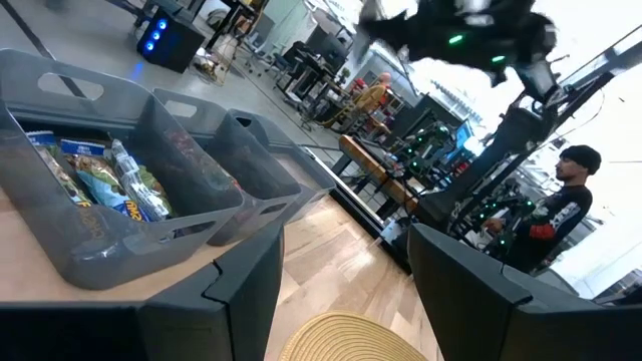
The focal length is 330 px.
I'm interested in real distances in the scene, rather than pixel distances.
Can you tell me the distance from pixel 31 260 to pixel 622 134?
171.98 inches

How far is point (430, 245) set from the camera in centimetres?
8.8

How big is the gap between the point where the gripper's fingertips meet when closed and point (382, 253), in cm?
65.1

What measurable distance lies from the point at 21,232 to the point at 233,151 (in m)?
0.287

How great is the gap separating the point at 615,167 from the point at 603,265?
3.263ft

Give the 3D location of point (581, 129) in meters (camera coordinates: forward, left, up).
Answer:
(3.296, -2.643, 0.547)

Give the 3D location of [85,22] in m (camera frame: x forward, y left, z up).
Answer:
(2.779, 2.060, 1.390)

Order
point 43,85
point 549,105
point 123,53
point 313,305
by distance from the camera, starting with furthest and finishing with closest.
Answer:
point 123,53, point 549,105, point 313,305, point 43,85

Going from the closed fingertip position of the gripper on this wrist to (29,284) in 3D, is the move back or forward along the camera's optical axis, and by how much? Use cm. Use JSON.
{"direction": "forward", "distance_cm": 10.7}

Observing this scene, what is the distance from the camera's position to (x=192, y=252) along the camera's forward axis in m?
0.320

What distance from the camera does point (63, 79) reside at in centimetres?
31.5

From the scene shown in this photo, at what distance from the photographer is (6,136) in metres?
0.252

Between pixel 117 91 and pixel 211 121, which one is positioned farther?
pixel 211 121

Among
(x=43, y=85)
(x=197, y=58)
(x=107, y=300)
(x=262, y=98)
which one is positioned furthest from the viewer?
(x=262, y=98)

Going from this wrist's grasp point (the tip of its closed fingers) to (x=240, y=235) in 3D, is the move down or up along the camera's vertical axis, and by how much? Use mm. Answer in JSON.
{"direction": "down", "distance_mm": 44}

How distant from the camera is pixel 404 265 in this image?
73.3cm

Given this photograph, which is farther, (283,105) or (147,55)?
(283,105)

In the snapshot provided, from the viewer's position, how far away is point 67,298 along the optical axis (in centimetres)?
22.4

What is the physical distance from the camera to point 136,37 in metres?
3.304

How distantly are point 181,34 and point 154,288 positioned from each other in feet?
10.951

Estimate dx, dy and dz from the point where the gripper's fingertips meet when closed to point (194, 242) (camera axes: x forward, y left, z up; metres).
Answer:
(0.196, 0.132, -0.037)

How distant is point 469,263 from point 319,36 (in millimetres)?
4477

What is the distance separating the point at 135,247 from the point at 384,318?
38.9 cm

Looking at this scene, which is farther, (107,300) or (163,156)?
(163,156)

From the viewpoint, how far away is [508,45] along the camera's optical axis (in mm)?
414

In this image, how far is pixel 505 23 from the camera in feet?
1.317

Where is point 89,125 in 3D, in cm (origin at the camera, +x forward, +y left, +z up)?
(34.2, 24.9, 6.1)
